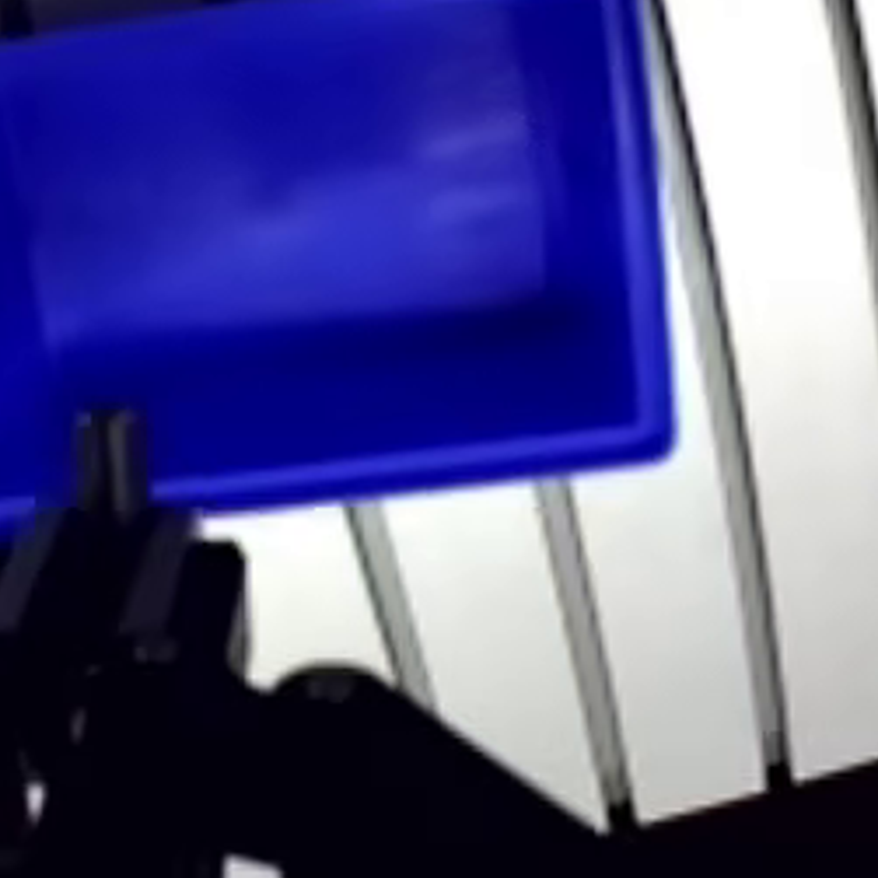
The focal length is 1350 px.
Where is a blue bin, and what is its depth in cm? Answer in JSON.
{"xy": [278, 211], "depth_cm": 32.7}
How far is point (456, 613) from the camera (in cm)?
36.4
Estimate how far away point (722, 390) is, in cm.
35.1
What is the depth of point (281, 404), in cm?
31.0
